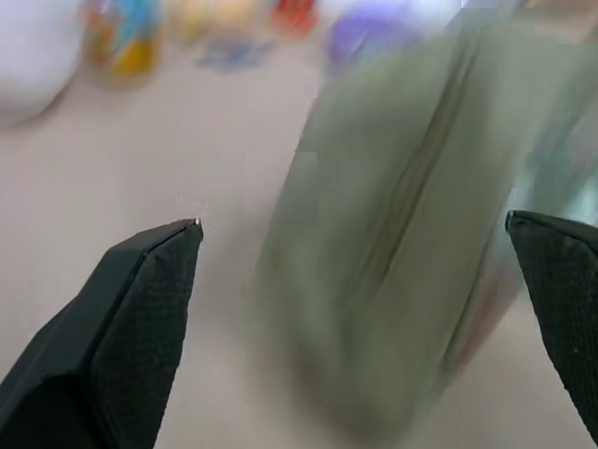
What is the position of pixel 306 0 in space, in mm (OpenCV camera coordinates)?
(10, -304, 586)

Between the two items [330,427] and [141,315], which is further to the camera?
[330,427]

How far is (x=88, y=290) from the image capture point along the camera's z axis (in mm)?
70

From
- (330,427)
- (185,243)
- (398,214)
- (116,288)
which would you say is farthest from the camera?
(330,427)

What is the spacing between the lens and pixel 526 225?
0.318ft

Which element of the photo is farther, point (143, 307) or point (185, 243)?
point (185, 243)

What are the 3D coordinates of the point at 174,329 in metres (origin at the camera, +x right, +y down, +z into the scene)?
(-0.024, 0.020, 0.086)

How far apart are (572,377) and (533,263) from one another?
0.081ft

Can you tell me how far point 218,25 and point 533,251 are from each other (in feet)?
1.727

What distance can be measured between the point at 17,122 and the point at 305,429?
0.310 m

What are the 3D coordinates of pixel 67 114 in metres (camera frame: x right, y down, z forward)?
(-0.186, -0.089, 0.359)

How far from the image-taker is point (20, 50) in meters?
0.294

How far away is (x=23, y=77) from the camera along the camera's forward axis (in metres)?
0.306

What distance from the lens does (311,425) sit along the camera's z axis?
18.9cm

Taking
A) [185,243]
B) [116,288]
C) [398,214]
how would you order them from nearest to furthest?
[116,288]
[185,243]
[398,214]

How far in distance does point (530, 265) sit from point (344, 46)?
48.4 cm

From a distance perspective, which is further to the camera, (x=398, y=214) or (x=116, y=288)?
(x=398, y=214)

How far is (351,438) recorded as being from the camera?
0.186 meters

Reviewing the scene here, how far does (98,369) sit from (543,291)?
82 mm

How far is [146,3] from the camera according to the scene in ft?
1.316

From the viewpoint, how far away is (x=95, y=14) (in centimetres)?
39.6

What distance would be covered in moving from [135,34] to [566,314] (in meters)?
0.431

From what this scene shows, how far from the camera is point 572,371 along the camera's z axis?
0.078 metres
